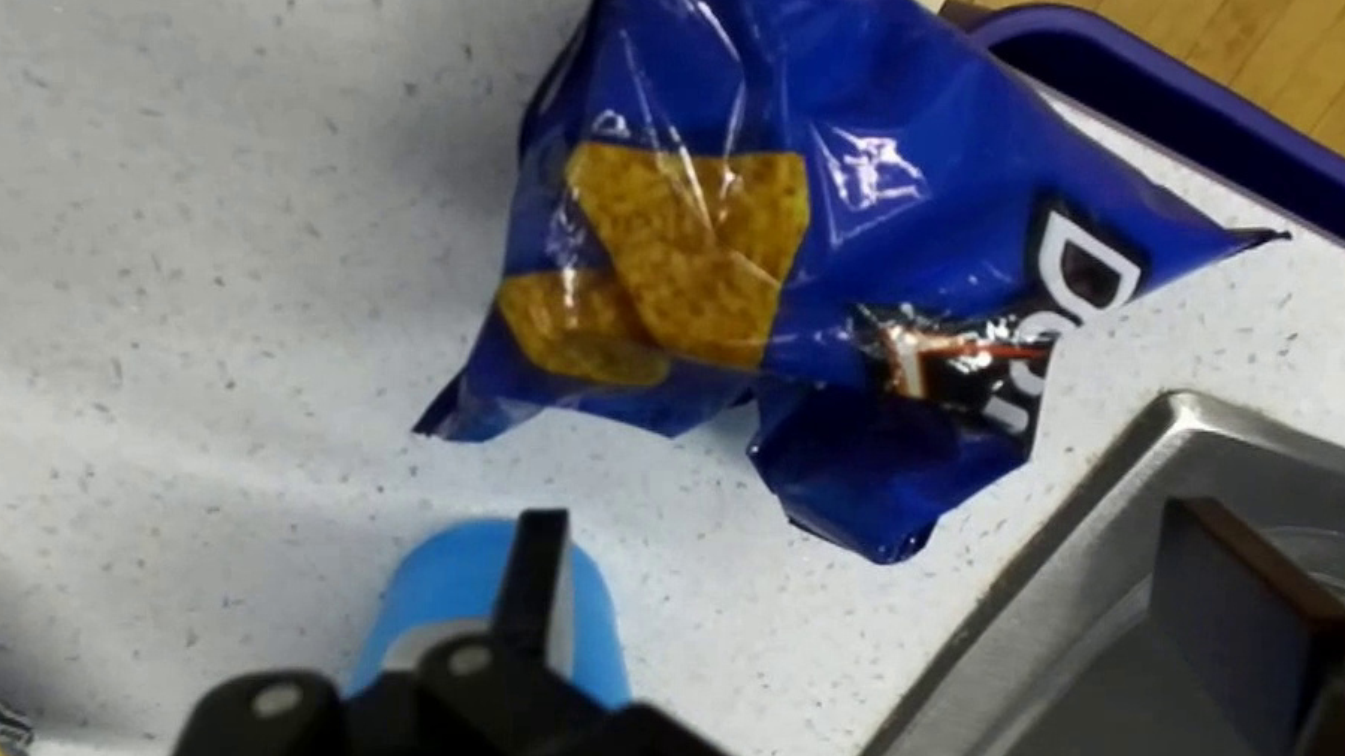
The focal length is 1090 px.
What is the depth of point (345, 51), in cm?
20.8
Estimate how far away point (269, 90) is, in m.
0.211
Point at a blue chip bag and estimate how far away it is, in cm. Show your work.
Location: (825, 230)
Edges: (531, 105), (1015, 466)
Size in pixels = √((1015 - 531)² + (466 - 105)²) = 604 px
Physical size ≈ 10.5 cm
Depth = focal length · physical size / size in pixels = 1090 · 10.5 / 604 = 18.9 cm
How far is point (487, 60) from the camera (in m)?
0.212
